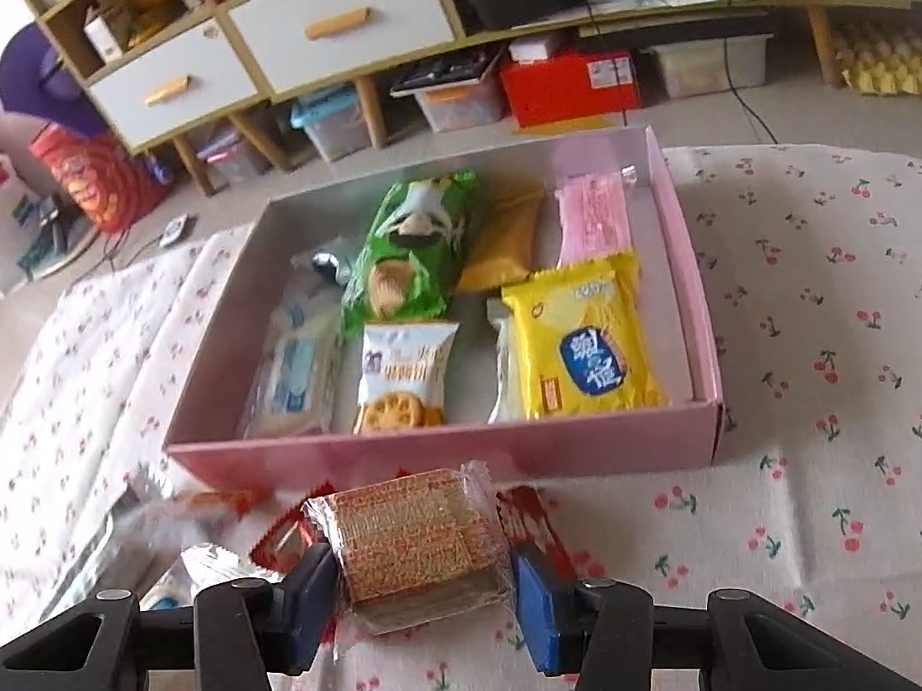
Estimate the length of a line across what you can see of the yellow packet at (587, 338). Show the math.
Real span ~ 5.3 cm
Opposite edges: (517, 353), (640, 328)
Span in pixels = sqrt((640 - 517)**2 + (353 - 328)**2) = 126 px
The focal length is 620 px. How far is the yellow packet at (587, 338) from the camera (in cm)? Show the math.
Distance = focal length * real span / span in pixels = 620 * 5.3 / 126 = 26.1 cm
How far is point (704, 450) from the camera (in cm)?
22.6
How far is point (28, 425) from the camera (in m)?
0.44
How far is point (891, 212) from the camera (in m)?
0.27
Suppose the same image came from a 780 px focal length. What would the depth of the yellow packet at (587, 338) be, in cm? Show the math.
Distance = focal length * real span / span in pixels = 780 * 5.3 / 126 = 32.8 cm
